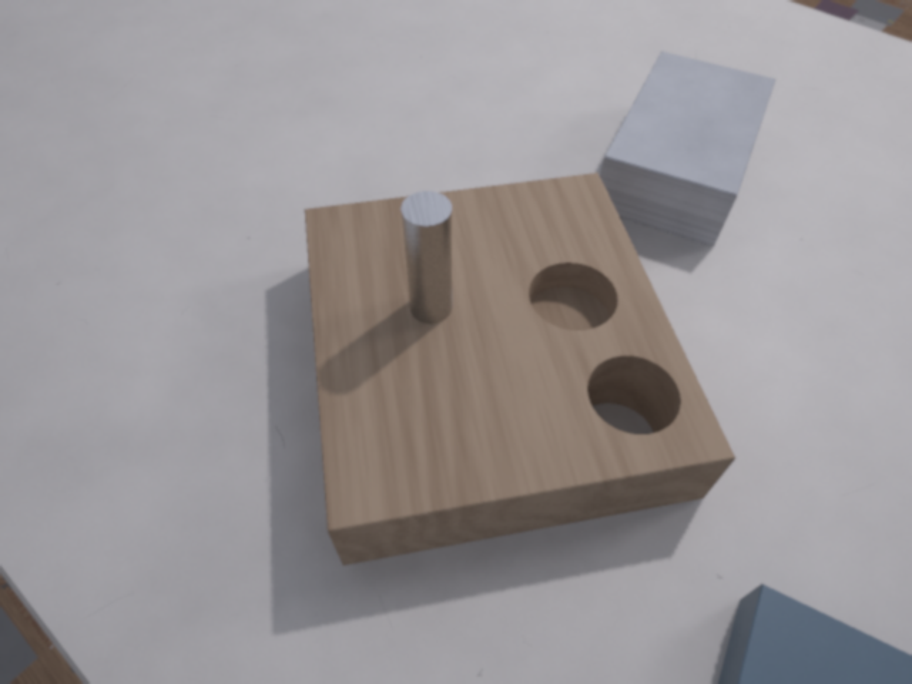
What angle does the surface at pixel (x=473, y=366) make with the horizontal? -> 0°
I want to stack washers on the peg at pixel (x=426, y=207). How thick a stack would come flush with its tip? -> 5.5 centimeters
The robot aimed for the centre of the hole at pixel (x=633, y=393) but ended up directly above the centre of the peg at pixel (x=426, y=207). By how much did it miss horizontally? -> 8.9 centimeters
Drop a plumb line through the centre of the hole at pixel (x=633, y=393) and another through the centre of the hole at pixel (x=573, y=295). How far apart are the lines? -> 5.2 centimeters
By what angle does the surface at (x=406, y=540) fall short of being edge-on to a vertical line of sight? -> 0°
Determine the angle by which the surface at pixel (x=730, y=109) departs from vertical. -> 90°
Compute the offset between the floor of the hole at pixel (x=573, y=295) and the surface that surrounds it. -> 1.6 centimeters
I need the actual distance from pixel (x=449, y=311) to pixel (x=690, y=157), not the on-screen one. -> 16.1 centimeters
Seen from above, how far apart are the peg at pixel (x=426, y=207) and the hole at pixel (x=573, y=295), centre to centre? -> 6.1 centimeters
